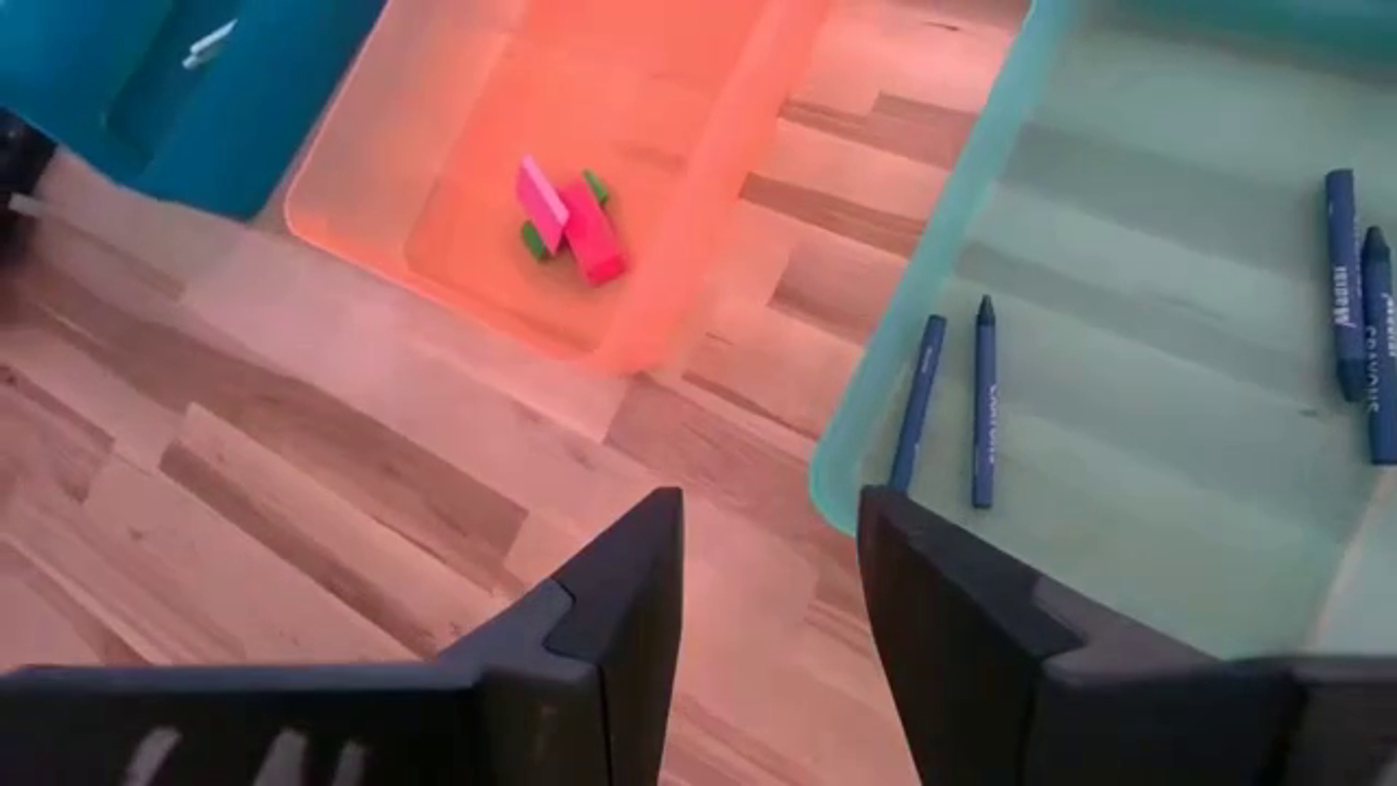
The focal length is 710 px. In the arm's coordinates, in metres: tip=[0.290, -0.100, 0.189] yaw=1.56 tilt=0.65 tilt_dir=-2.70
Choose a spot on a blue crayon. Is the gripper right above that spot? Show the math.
Blue crayon: at (933, 337)
Going straight down, the gripper lands at: (888, 534)
Error right in the picture: about 0.023 m
Error up in the picture: about 0.081 m
Picture right, in the arm's axes = (cos(yaw), sin(yaw)) = (cos(1.56), sin(1.56)) = (0.011, 1.000)
Picture up, in the arm's axes = (-sin(yaw), cos(yaw)) = (-1.000, 0.011)
Move = error right * picture right + error up * picture up = 0.023 * (0.011, 1.000) + 0.081 * (-1.000, 0.011) = (-0.081, 0.024) m
New position = tip + move = (0.290, -0.100) + (-0.081, 0.024) = (0.209, -0.076) m
Length of the move = sqrt((-0.081)^2 + 0.024^2) = 0.084 m
Lined up (within 0.02 m)? 0.084 >= 0.02, so no
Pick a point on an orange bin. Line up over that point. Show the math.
Orange bin: at (627, 88)
Going straight down, the gripper lands at: (888, 534)
Error right in the picture: about -0.119 m
Error up in the picture: about 0.229 m
Picture right, in the arm's axes = (cos(yaw), sin(yaw)) = (cos(1.56), sin(1.56)) = (0.011, 1.000)
Picture up, in the arm's axes = (-sin(yaw), cos(yaw)) = (-1.000, 0.011)
Move = error right * picture right + error up * picture up = -0.119 * (0.011, 1.000) + 0.229 * (-1.000, 0.011) = (-0.230, -0.116) m
New position = tip + move = (0.290, -0.100) + (-0.230, -0.116) = (0.060, -0.216) m
Length of the move = sqrt((-0.230)^2 + (-0.116)^2) = 0.258 m
Lined up already (within 0.02 m)? 0.258 >= 0.02, so no
